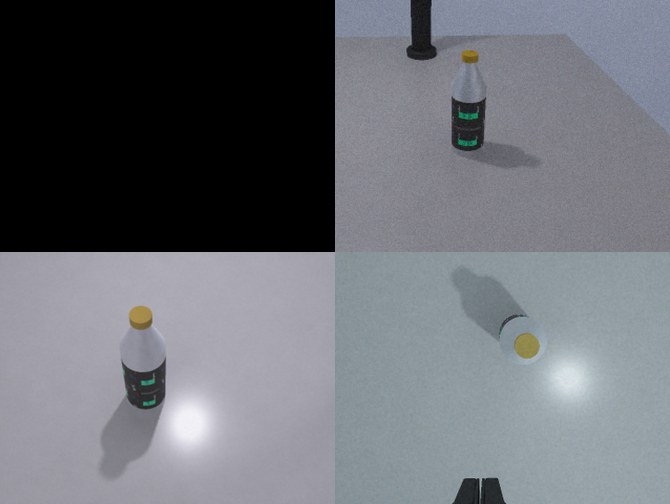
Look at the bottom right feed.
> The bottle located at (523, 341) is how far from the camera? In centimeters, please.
42.8cm
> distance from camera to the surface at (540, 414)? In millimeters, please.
663mm
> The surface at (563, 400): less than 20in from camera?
no
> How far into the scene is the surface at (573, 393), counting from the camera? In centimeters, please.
65.6cm
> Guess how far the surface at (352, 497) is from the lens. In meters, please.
0.692m
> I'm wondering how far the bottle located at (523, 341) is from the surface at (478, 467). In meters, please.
0.341m
